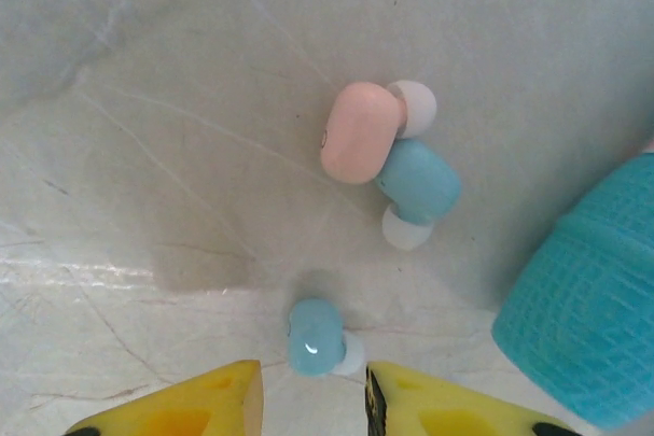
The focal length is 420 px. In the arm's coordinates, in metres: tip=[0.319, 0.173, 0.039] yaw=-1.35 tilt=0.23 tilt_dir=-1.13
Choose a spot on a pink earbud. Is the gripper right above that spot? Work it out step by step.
Pink earbud: pixel (359, 131)
Spot straight below the gripper: (297, 331)
Error right in the picture ≈ 0.014 m
Error up in the picture ≈ 0.051 m
Picture right, in the arm's axes = (cos(yaw), sin(yaw)) = (cos(-1.35), sin(-1.35)) = (0.219, -0.976)
Picture up, in the arm's axes = (-sin(yaw), cos(yaw)) = (0.976, 0.219)
Move = error right × picture right + error up × picture up = 0.014 × (0.219, -0.976) + 0.051 × (0.976, 0.219) = (0.053, -0.002) m
New position = tip + move = (0.319, 0.173) + (0.053, -0.002) = (0.372, 0.171) m
Length of the move = √(0.053² + (-0.002)²) = 0.053 m
Lined up (within 0.02 m)? 0.053 ≥ 0.02, so no
